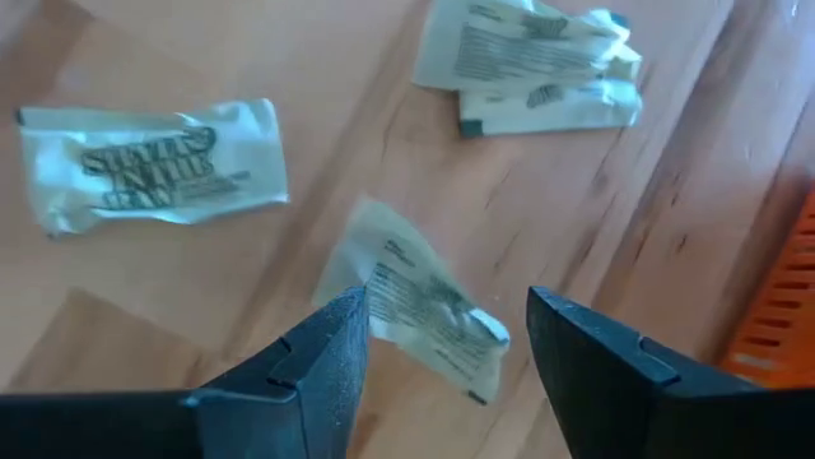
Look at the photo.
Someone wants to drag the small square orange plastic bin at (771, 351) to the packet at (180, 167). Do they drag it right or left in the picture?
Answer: left
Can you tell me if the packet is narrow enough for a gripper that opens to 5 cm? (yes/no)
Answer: yes
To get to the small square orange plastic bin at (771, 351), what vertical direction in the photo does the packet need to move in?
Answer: down
